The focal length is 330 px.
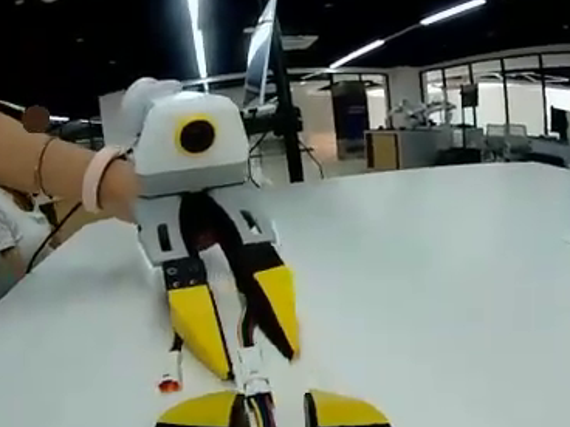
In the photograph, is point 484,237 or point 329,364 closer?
point 329,364

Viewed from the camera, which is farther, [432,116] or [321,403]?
[432,116]

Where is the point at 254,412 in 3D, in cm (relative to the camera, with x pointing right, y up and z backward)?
(-1.1, -7.8, -11.2)

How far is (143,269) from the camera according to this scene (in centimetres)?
29.3

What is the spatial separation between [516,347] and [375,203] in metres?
0.323

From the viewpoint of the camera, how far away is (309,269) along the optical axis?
259mm

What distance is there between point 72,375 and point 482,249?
32.8 cm

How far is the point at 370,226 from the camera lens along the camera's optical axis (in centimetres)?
34.8

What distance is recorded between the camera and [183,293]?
0.159 m

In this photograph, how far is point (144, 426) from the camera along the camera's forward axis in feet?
0.361

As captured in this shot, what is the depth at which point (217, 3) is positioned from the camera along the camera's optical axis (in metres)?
3.448

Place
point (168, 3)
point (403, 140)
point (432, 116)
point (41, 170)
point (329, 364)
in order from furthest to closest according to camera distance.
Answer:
point (432, 116) → point (403, 140) → point (168, 3) → point (41, 170) → point (329, 364)

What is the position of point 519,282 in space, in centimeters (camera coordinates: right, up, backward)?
(17.5, -4.5, -19.2)

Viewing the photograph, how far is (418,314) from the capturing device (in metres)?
0.178

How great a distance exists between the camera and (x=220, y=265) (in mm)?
281

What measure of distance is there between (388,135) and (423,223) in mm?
4812

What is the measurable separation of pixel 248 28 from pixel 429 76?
3.966 m

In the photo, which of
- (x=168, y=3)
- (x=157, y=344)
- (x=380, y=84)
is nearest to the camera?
(x=157, y=344)

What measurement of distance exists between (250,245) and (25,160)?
0.270 metres

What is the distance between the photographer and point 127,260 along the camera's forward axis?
1.060 feet

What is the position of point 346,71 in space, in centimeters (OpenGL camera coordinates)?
(119.3, 275.7, -583.9)

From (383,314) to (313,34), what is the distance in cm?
566.9

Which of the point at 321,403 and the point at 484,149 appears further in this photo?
the point at 484,149
